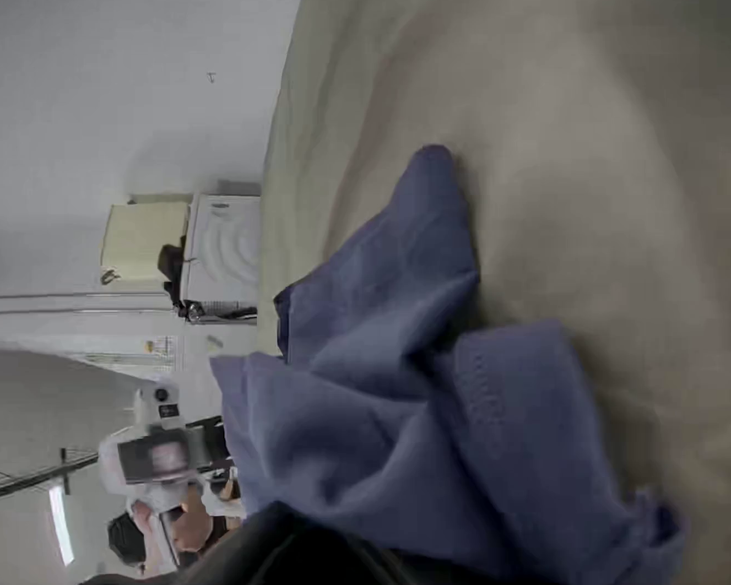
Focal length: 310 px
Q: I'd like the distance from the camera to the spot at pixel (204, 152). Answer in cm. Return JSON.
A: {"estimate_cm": 122.8}
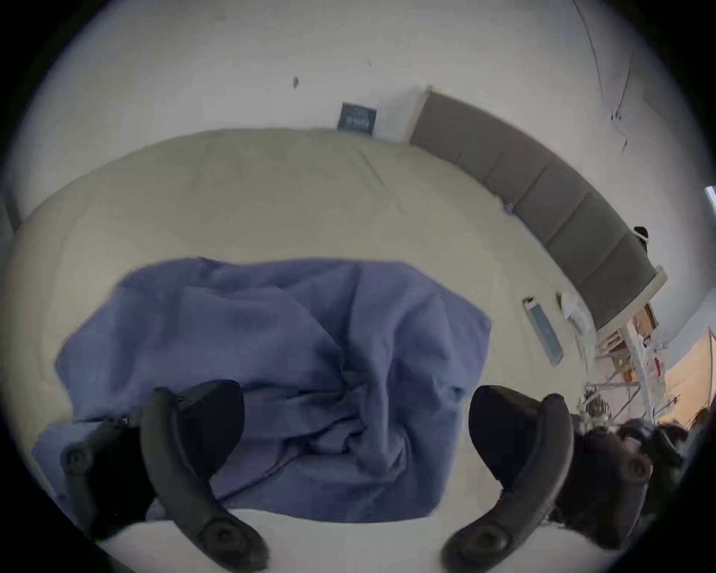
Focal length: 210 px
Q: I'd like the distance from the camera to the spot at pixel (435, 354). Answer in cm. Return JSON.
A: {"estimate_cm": 12.8}
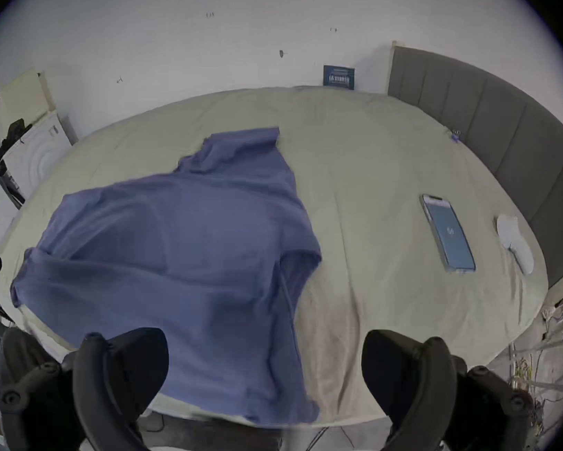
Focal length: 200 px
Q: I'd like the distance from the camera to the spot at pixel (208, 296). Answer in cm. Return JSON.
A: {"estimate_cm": 18.6}
